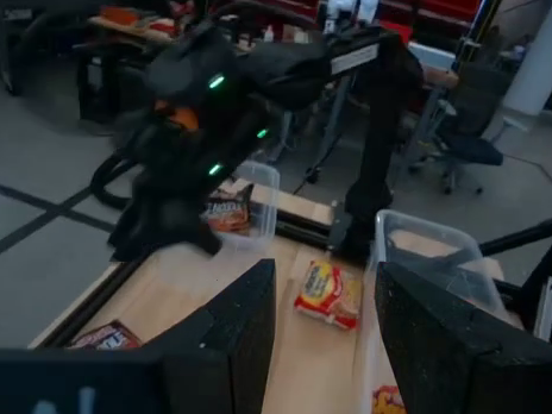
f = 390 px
Along the camera's viewing axis, the point at (87, 75) is 2.90 m out.
Between the point at (484, 114) and the point at (98, 67), the more distant from the lens is the point at (484, 114).
The estimated depth of the point at (246, 36) from the camera is 3.14 m.
The depth of the point at (30, 179) is 2.26 m.
The point at (98, 67) and the point at (30, 179) are 1.03 m apart.
In camera coordinates, the point at (57, 391) has a depth of 0.04 m.
Relative to the camera, the point at (502, 189) sits at a depth of 3.55 m.
